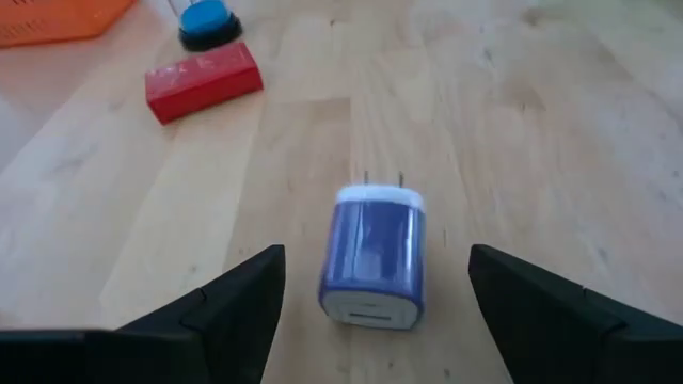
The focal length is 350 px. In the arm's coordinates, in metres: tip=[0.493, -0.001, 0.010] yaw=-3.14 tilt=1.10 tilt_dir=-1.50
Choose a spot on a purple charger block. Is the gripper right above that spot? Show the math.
Purple charger block: at (372, 256)
Going straight down, the gripper lands at: (376, 255)
Error right in the picture ≈ -0.001 m
Error up in the picture ≈ -0.010 m
Picture right, in the arm's axes = (cos(yaw), sin(yaw)) = (cos(-3.14), sin(-3.14)) = (-1.000, -0.002)
Picture up, in the arm's axes = (-sin(yaw), cos(yaw)) = (0.002, -1.000)
Move = error right × picture right + error up × picture up = -0.001 × (-1.000, -0.002) + (-0.010) × (0.002, -1.000) = (0.001, 0.010) m
Goal = tip + move = (0.493, -0.001) + (0.001, 0.010) = (0.494, 0.009) m
Length of the move = √(0.001² + 0.010²) = 0.010 m
Lined up (within 0.02 m)? 0.010 < 0.02, so yes
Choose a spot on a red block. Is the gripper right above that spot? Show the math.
Red block: at (203, 81)
Going straight down, the gripper lands at: (376, 255)
Error right in the picture ≈ -0.087 m
Error up in the picture ≈ 0.112 m
Picture right, in the arm's axes = (cos(yaw), sin(yaw)) = (cos(-3.14), sin(-3.14)) = (-1.000, -0.002)
Picture up, in the arm's axes = (-sin(yaw), cos(yaw)) = (0.002, -1.000)
Move = error right × picture right + error up × picture up = -0.087 × (-1.000, -0.002) + 0.112 × (0.002, -1.000) = (0.087, -0.112) m
Goal = tip + move = (0.493, -0.001) + (0.087, -0.112) = (0.580, -0.113) m
Length of the move = √(0.087² + (-0.112)²) = 0.142 m
Lined up (within 0.02 m)? 0.142 ≥ 0.02, so no
